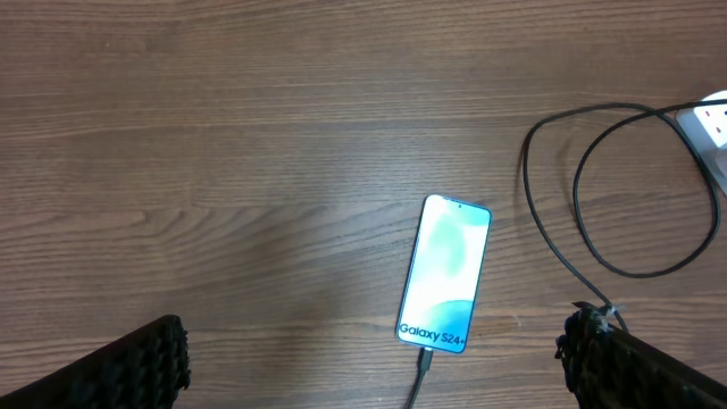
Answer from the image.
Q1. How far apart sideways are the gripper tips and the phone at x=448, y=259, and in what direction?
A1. 8.9cm to the right.

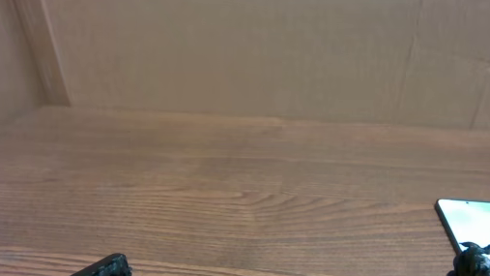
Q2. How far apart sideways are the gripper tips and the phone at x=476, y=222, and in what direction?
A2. 21.8cm to the right.

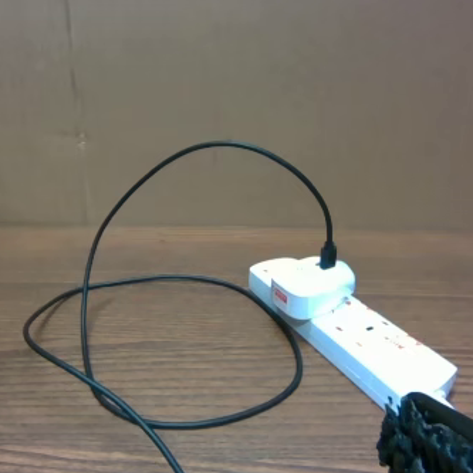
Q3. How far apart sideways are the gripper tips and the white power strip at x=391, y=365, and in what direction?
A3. 15.7cm to the right.

